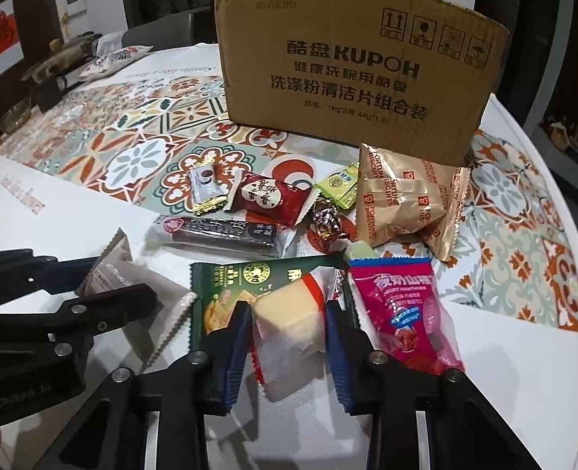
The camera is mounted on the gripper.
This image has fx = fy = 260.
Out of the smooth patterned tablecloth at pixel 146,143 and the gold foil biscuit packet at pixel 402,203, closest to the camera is the gold foil biscuit packet.
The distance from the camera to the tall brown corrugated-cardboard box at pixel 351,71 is 0.170 meters.
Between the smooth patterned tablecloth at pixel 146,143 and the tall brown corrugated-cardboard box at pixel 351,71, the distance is 0.220 meters.
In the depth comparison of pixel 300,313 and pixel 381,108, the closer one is pixel 300,313.
